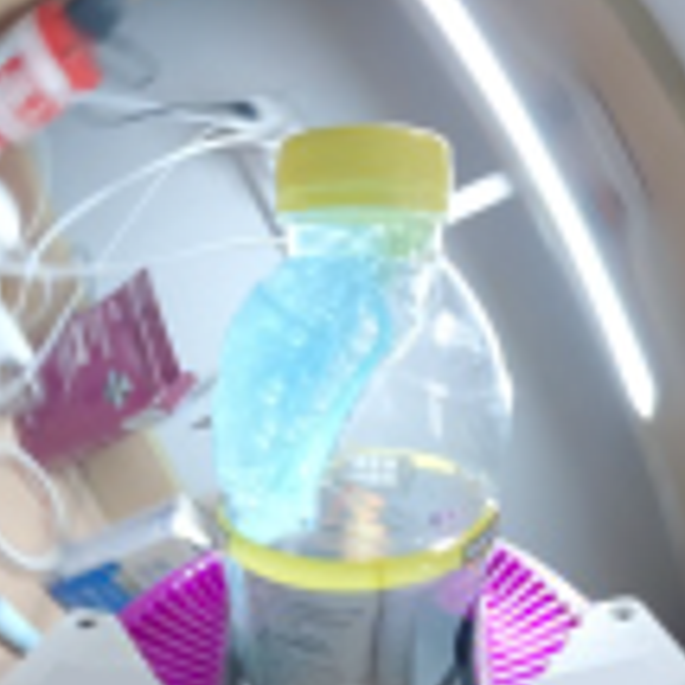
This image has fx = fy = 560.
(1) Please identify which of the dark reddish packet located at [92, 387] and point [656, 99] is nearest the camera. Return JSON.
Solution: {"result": "point [656, 99]"}
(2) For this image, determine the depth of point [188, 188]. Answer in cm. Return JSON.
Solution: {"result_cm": 58.0}
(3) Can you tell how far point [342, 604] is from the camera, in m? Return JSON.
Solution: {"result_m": 0.086}
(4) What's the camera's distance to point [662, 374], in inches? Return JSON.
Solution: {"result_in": 13.7}
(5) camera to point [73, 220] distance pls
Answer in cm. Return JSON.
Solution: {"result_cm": 56.2}
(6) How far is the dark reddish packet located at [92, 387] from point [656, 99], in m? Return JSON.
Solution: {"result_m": 0.411}
